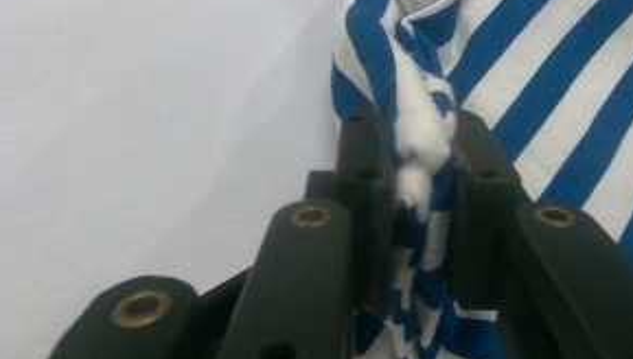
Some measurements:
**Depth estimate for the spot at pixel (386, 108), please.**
~9.8 cm

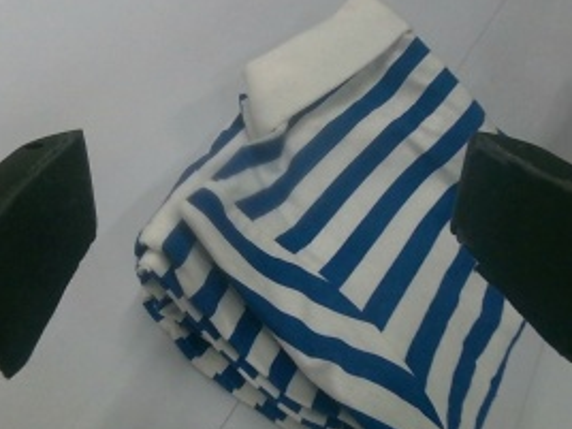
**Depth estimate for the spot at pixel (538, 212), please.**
~8.2 cm

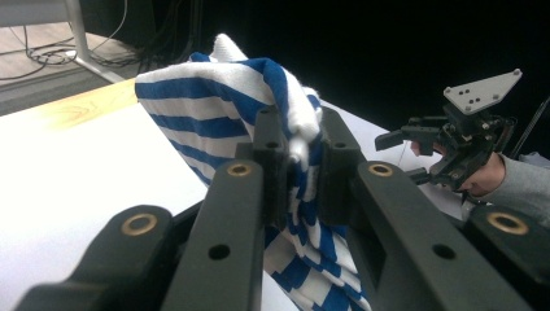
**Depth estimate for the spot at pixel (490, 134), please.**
~32.8 cm

